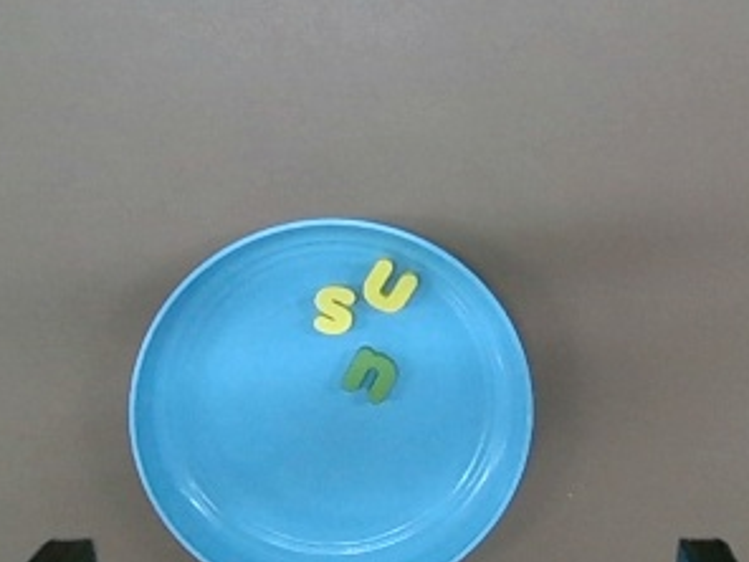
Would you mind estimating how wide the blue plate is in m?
0.197 metres

